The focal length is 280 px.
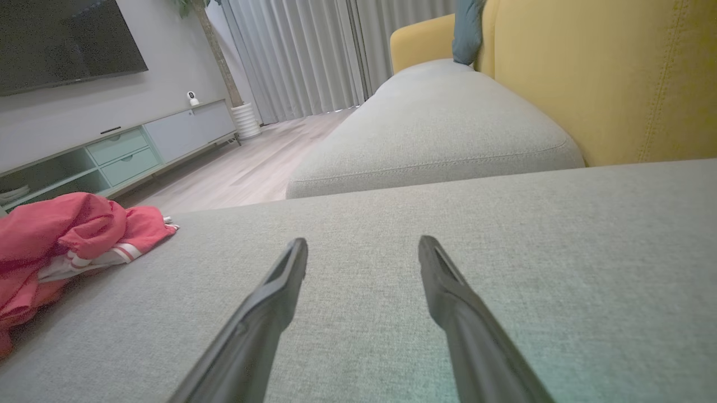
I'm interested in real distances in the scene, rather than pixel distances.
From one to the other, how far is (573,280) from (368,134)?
20.63 inches

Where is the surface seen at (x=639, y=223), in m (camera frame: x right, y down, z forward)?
(0.184, 0.000, 0.174)

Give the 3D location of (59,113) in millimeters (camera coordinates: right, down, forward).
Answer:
(-2072, -764, 1798)

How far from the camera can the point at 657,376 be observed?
0.099 meters

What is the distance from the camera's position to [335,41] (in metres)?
3.219

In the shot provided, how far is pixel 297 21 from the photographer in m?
3.203

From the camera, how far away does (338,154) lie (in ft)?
1.861

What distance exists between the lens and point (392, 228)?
0.236m

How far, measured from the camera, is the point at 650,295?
128 mm

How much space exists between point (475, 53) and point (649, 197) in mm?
1591

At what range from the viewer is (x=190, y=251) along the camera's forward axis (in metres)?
0.293

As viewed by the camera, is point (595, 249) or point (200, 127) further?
point (200, 127)

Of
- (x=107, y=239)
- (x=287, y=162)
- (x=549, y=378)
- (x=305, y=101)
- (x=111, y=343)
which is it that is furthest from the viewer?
(x=305, y=101)

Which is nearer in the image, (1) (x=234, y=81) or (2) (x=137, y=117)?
(2) (x=137, y=117)

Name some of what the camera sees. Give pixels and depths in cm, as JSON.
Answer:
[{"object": "garment", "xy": [61, 240], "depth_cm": 25.7}, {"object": "low cabinet", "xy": [112, 151], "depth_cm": 180.8}]

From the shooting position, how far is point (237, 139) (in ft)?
9.960

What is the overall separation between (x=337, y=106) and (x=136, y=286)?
3.707 m

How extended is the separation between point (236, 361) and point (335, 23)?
384.7 centimetres
